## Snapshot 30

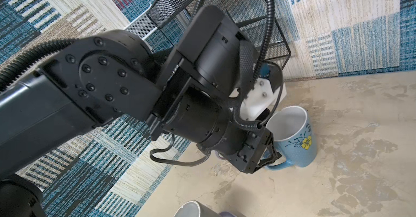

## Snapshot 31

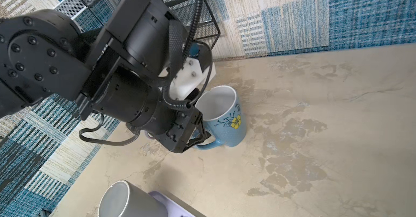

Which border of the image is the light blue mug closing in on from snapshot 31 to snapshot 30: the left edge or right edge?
right edge
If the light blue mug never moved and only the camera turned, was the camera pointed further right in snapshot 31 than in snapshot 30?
yes
